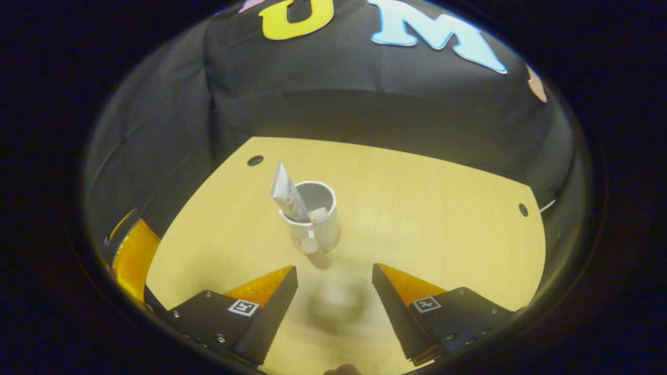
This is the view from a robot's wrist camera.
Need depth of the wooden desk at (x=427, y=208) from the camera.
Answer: 33.0 centimetres
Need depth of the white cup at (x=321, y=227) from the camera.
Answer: 20.3 centimetres
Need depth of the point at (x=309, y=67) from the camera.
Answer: 35.5 centimetres
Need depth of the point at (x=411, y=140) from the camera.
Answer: 43.2 centimetres
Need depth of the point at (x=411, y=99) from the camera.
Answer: 33.5 centimetres
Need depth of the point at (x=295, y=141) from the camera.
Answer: 55.8 centimetres
